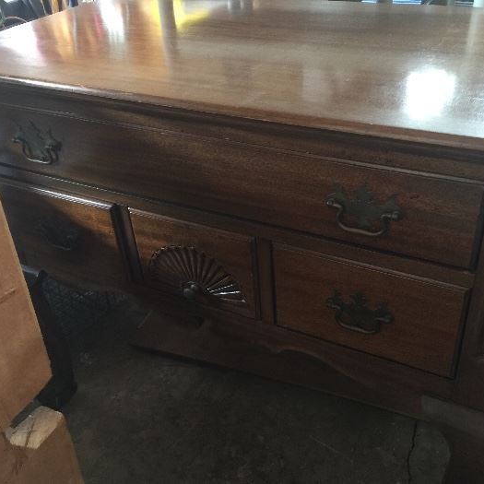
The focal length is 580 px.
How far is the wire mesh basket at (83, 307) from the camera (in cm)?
148.9
